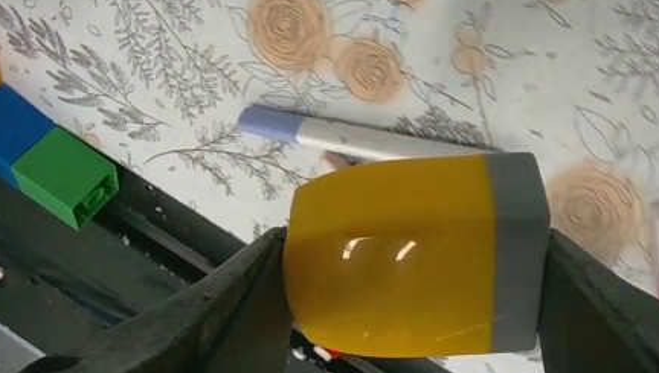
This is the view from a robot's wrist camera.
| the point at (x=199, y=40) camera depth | 306 millimetres |
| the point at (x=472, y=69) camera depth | 253 millimetres |
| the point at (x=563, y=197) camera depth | 256 millimetres |
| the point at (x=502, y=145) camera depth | 259 millimetres |
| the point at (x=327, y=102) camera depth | 289 millimetres |
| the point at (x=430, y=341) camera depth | 134 millimetres |
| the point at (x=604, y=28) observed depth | 224 millimetres |
